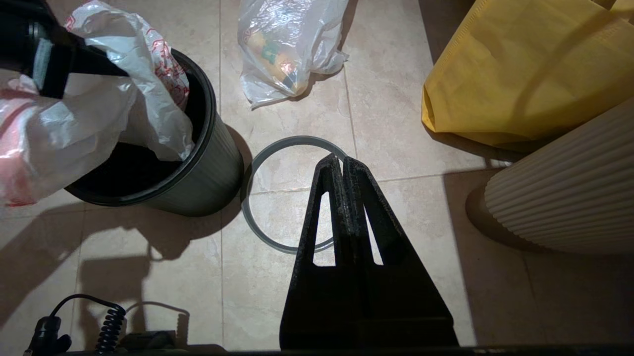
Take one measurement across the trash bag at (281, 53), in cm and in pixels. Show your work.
Actual span ≈ 22.5 cm
Edges: (243, 54), (343, 53)
Apparent span = √((343 - 243)² + (54 - 53)²) = 100 px
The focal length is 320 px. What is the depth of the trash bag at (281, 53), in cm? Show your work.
Distance = focal length × actual span / apparent span = 320 × 22.5 / 100 = 72.0 cm
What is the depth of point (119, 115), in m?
0.355
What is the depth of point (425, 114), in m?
0.696
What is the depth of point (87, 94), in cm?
32.6
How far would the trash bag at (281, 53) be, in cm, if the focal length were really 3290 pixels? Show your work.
Distance = focal length × actual span / apparent span = 3290 × 22.5 / 100 = 740.2 cm
